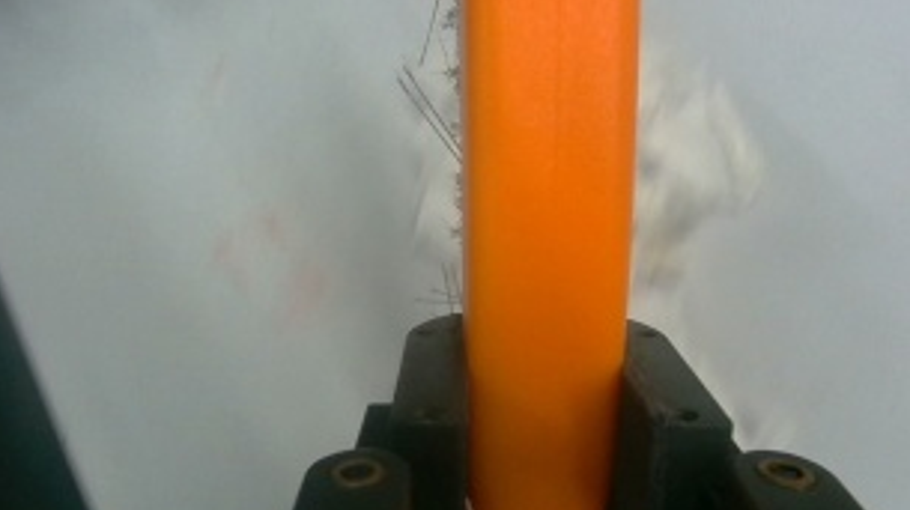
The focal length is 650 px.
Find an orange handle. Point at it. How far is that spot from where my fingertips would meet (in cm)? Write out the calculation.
Where the fingertips would meet: at (524, 383), depth ~ 11.2 cm
Orange handle: at (550, 25), depth ~ 7.7 cm
Forward = object depth - fingertip depth = 7.7 - 11.2 = -3.5 cm
Right of the fingertips ~ 0.0 cm
Down from the fingertips ~ -4.5 cm
Total distance = sqrt(forward**2 + right**2 + down**2) = sqrt((-3.5)**2 + 0.0**2 + (-4.5)**2) = 5.7 cm
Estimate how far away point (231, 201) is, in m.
0.259
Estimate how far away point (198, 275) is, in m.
0.253
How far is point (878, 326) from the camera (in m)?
0.223
